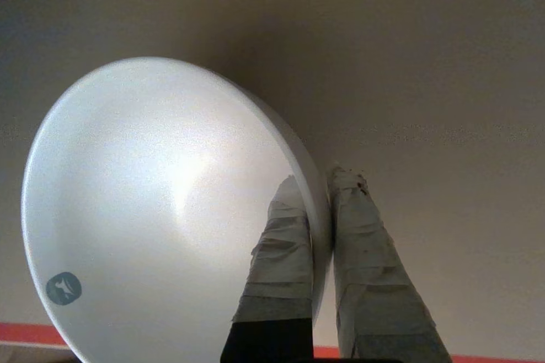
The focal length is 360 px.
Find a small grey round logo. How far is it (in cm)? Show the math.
Location: (64, 290)
Edge pixels: (55, 276), (72, 301)
Span in pixels = sqrt((72 - 55)**2 + (301 - 276)**2) = 30 px
True span ~ 1.2 cm
Depth = focal length * true span / span in pixels = 360 * 1.2 / 30 = 14.4 cm
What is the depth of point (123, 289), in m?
0.156
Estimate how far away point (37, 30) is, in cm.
23.2
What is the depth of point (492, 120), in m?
0.194
